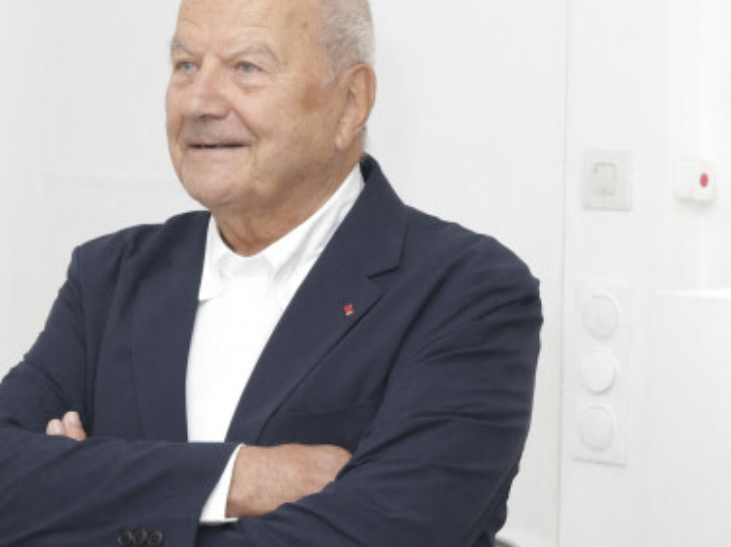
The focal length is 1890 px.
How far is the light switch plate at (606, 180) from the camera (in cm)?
302.0
